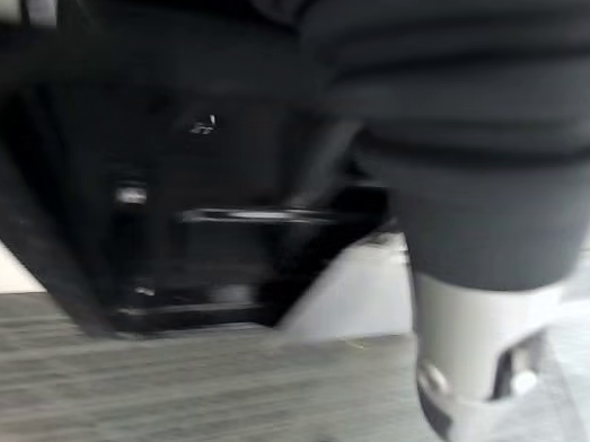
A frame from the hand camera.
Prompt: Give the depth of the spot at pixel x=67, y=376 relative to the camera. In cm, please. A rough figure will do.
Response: 50 cm

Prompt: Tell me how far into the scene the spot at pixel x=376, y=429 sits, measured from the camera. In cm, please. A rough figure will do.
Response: 62 cm

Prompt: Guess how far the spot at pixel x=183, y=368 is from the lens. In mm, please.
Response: 563 mm

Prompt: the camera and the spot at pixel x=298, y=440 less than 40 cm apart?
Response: No

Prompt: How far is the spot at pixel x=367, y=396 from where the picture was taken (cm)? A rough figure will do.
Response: 65 cm

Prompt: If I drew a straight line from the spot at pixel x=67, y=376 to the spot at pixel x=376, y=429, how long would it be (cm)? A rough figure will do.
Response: 51 cm

